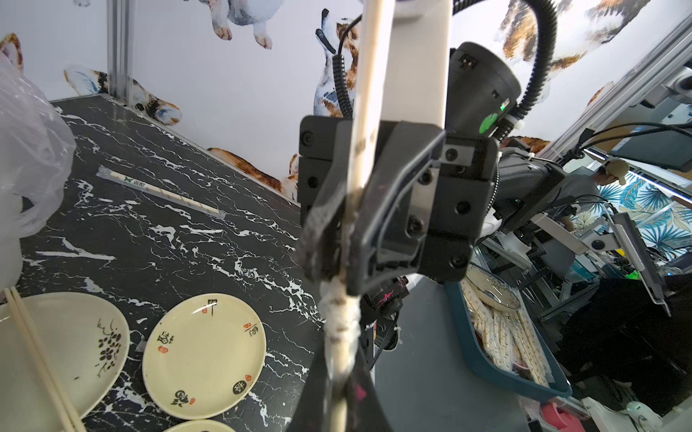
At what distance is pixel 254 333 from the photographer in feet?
1.246

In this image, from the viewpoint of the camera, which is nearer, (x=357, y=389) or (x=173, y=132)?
(x=357, y=389)

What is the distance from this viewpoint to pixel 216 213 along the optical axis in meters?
0.517

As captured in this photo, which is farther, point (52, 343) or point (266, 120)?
point (266, 120)

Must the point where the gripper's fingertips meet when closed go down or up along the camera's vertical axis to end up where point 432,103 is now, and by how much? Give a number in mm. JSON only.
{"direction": "up", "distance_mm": 93}

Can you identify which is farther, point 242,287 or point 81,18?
point 81,18

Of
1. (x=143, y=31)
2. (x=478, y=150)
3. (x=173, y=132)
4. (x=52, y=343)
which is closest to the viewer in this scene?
(x=478, y=150)

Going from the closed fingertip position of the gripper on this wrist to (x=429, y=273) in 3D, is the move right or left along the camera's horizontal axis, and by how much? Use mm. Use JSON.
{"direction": "right", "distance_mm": 47}

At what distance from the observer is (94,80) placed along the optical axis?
592mm

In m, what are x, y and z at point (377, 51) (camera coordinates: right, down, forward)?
(0.010, -0.040, 0.064)

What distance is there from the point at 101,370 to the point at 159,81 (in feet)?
2.107

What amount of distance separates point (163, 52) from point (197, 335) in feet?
2.093

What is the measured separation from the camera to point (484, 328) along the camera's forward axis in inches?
22.65

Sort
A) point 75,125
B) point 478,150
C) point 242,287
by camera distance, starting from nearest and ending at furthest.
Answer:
point 478,150
point 242,287
point 75,125

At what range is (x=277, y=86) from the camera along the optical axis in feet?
1.977

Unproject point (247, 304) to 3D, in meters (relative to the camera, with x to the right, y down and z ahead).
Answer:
(-0.148, 0.143, 0.394)

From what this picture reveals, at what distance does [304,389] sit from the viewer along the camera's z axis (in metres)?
0.066

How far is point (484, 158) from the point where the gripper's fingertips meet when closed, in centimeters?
10.2

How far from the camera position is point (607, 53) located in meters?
0.474

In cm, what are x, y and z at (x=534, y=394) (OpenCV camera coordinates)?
(43.3, 37.8, 53.3)

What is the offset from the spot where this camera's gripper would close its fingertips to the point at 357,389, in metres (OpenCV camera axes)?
(0.005, -0.004, -0.028)

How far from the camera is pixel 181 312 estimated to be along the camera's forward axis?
0.346 meters

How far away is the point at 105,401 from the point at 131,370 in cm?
3.1

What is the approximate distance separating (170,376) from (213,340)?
6.0 cm

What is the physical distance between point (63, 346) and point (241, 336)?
193mm

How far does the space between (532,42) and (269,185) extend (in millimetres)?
702

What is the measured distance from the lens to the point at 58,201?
0.258 metres
